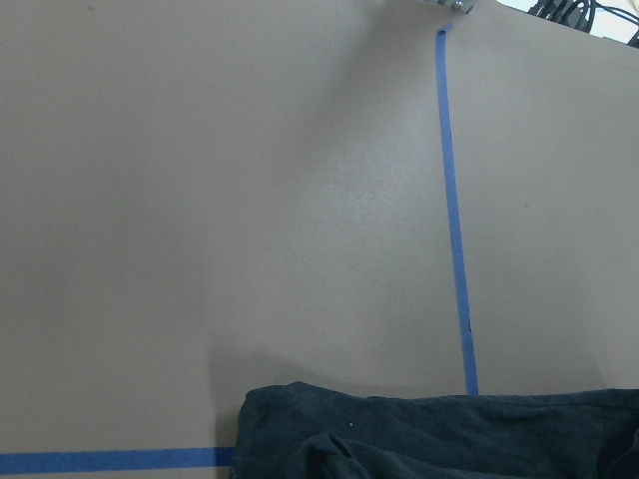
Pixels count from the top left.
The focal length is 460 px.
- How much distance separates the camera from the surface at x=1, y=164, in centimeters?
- Roughly 27.2 cm from the viewpoint.
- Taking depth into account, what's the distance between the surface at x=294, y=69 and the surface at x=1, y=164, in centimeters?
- It comes to 20.7 cm.
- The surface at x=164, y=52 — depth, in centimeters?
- Roughly 32.6 cm.
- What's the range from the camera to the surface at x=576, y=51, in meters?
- Its depth is about 0.478 m.
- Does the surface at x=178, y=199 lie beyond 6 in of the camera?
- yep
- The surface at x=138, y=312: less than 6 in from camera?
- nope
